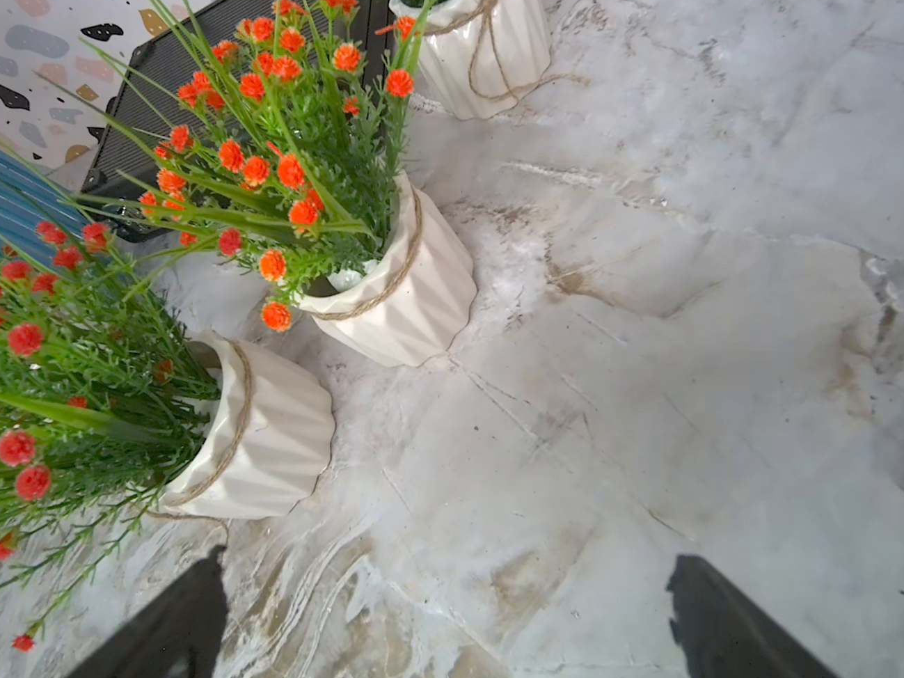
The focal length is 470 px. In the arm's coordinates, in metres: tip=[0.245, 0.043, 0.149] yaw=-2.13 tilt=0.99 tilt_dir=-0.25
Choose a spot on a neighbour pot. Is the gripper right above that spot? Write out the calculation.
Neighbour pot: at (485, 33)
Going straight down, the gripper lands at: (585, 573)
Offset right in the picture ≈ -0.015 m
Offset up in the picture ≈ 0.273 m
Picture right, in the arm's axes = (cos(yaw), sin(yaw)) = (cos(-2.13), sin(-2.13)) = (-0.531, -0.848)
Picture up, in the arm's axes = (-sin(yaw), cos(yaw)) = (0.848, -0.531)
Move = offset right · picture right + offset up · picture up = -0.015 · (-0.531, -0.848) + 0.273 · (0.848, -0.531) = (0.239, -0.132) m
Target = tip + move = (0.245, 0.043) + (0.239, -0.132) = (0.484, -0.089) m
Length of the move = √(0.239² + (-0.132)²) = 0.273 m
Lined up (within 0.02 m)? 0.273 ≥ 0.02, so no
